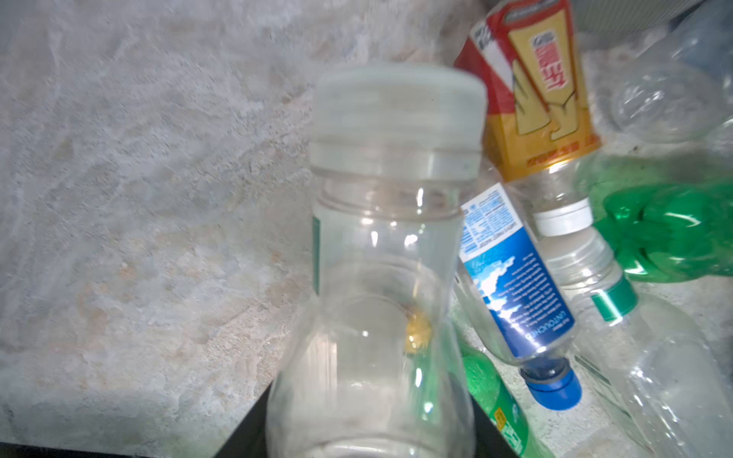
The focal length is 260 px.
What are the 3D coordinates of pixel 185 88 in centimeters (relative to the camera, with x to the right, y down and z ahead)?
(-13.4, -10.5, 19.6)

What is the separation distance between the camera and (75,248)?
0.654 ft

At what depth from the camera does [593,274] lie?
156mm

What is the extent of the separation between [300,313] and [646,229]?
9.35 inches

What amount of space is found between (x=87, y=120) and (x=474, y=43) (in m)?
0.281

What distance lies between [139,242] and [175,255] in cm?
3.0

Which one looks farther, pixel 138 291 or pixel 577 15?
pixel 138 291

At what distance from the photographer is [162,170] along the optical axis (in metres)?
0.198

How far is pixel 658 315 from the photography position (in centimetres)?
15.4

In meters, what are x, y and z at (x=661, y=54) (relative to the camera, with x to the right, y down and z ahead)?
(0.207, -0.117, 0.177)

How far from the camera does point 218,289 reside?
0.201 meters

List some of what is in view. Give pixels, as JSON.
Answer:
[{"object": "clear bottle", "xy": [381, 276]}]

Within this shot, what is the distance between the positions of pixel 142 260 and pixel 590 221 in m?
0.318

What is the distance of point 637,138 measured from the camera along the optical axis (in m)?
0.200

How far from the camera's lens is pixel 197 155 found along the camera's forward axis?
0.198m

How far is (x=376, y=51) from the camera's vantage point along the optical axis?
197mm

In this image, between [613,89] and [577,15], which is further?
[613,89]

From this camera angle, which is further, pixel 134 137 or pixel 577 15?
pixel 134 137
